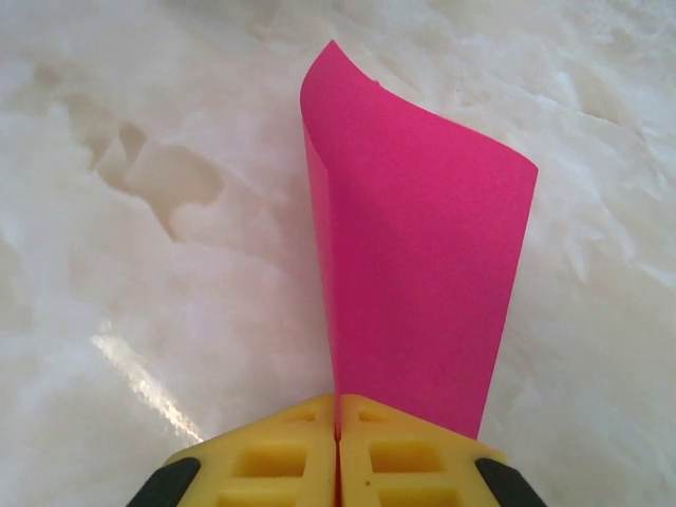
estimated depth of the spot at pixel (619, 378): 5.3 inches
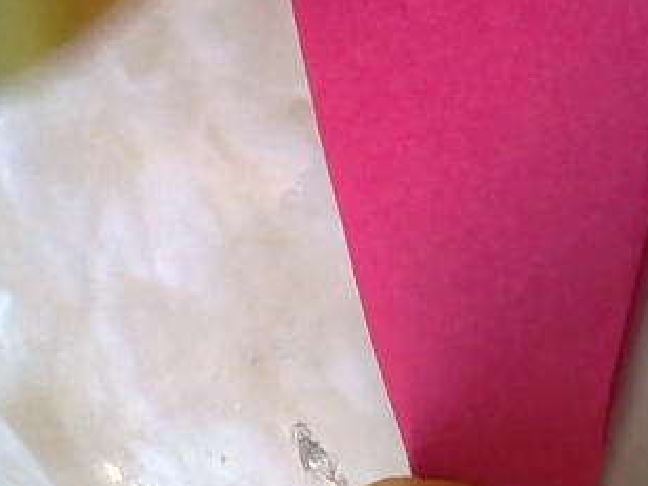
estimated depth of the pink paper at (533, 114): 2.6 inches
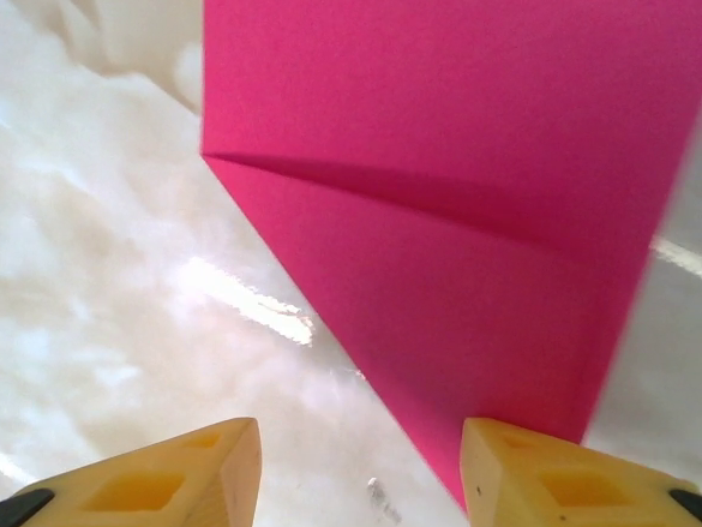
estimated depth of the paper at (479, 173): 3.2 inches
